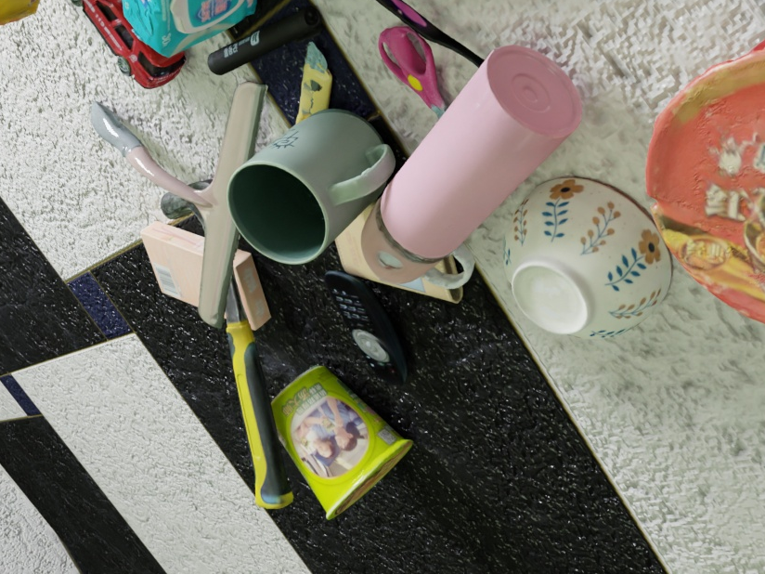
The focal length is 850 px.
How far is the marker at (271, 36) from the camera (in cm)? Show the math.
Edges: (209, 69), (320, 15)
True span across the line of sight ~ 9.4 cm
Span in pixels = sqrt((320 - 209)**2 + (69 - 15)**2) = 123 px
Depth = focal length * true span / span in pixels = 850 * 9.4 / 123 = 65.0 cm
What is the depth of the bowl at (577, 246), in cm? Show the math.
Edges: (503, 256), (671, 257)
True span across the line of sight ~ 11.1 cm
Span in pixels = sqrt((671 - 503)**2 + (257 - 256)**2) = 168 px
Depth = focal length * true span / span in pixels = 850 * 11.1 / 168 = 56.2 cm
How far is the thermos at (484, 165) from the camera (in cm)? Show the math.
Edges: (558, 65), (366, 263)
True span across the line of sight ~ 18.0 cm
Span in pixels = sqrt((558 - 366)**2 + (263 - 65)**2) = 276 px
Depth = focal length * true span / span in pixels = 850 * 18.0 / 276 = 55.4 cm
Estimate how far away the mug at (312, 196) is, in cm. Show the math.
Edges: (368, 123), (248, 243)
True span across the line of sight ~ 12.3 cm
Span in pixels = sqrt((368 - 248)**2 + (243 - 123)**2) = 170 px
Depth = focal length * true span / span in pixels = 850 * 12.3 / 170 = 61.5 cm
